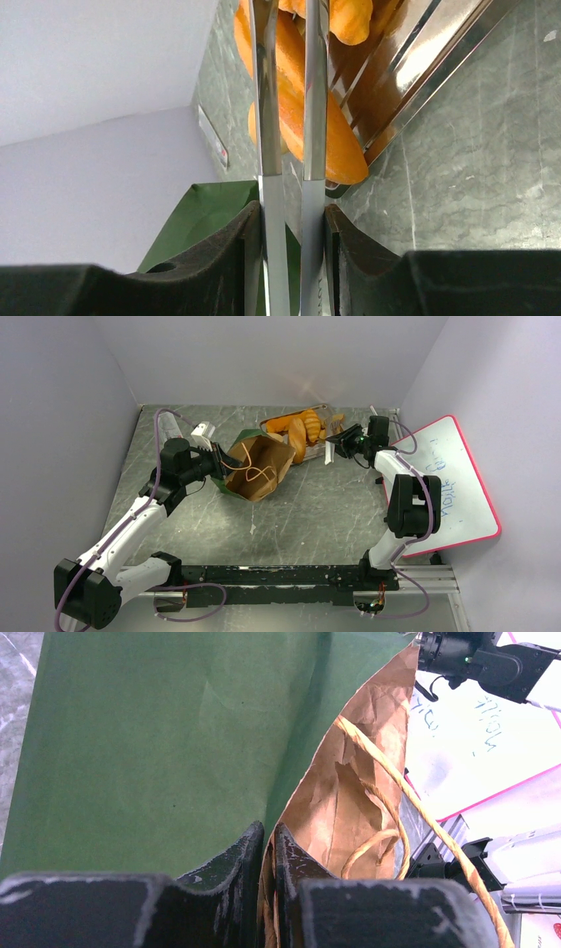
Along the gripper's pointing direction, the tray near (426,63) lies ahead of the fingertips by 0.108 metres.
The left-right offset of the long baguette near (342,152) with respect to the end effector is 0.035 metres right.
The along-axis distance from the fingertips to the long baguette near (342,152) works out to 0.093 metres.
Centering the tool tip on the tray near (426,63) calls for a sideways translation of 0.087 metres right.
